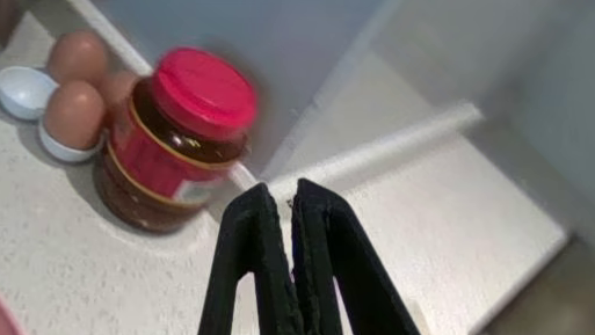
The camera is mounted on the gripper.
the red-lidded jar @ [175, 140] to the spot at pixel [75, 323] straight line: 132 mm
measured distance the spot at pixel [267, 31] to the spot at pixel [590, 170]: 683 mm
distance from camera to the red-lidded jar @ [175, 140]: 483 mm
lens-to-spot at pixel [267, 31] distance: 551 mm
